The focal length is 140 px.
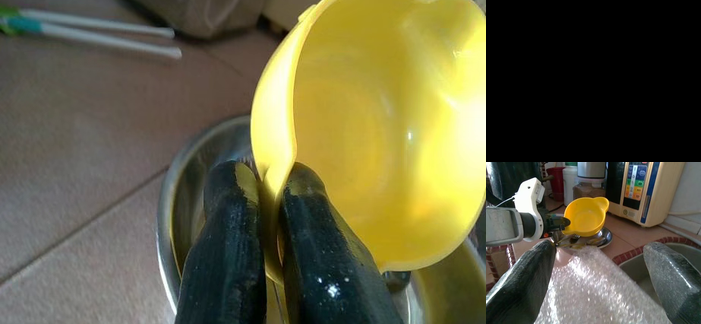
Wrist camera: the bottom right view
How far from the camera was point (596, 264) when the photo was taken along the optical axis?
24.3 cm

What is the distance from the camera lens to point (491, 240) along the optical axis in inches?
7.20

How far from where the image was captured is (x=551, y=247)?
0.298 feet

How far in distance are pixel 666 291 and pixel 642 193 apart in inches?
16.73

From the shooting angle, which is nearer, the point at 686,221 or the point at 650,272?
the point at 650,272

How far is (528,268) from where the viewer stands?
0.206 feet

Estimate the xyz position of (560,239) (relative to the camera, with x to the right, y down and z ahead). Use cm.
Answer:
(-8.2, -0.3, 34.9)

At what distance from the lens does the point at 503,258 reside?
36.4cm

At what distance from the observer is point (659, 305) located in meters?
0.170

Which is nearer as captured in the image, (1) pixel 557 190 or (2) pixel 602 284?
(2) pixel 602 284

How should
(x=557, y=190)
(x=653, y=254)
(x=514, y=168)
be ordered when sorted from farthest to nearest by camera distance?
1. (x=557, y=190)
2. (x=514, y=168)
3. (x=653, y=254)

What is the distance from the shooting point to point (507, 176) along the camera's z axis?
15.82 inches

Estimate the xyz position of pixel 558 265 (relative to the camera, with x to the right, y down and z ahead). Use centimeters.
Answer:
(-7.6, 5.4, 29.8)

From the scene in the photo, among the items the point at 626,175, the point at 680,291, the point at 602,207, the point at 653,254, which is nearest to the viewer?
the point at 680,291

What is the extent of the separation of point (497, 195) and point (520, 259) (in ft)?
1.531

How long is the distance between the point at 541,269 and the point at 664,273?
0.066m

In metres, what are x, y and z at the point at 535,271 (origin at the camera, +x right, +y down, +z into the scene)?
(-0.028, 0.014, 0.064)

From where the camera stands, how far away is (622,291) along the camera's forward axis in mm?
195

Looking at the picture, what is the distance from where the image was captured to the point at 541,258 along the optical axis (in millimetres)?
72

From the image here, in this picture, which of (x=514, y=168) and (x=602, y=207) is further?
(x=514, y=168)

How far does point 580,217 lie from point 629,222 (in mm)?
243

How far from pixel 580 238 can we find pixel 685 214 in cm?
40.3

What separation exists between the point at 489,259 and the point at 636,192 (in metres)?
0.476
